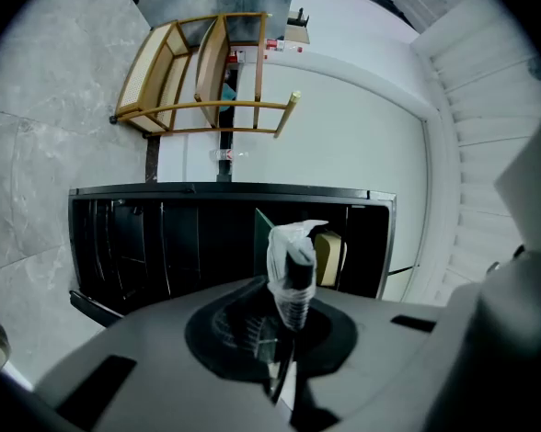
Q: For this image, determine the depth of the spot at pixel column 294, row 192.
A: Relative to the camera, the spot at pixel column 294, row 192 sits at a depth of 0.283m.
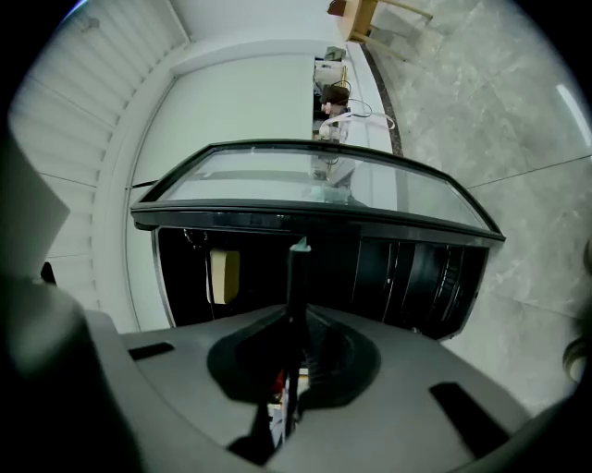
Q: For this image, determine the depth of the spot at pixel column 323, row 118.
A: Relative to the camera, the spot at pixel column 323, row 118 sits at a depth of 1.062m.
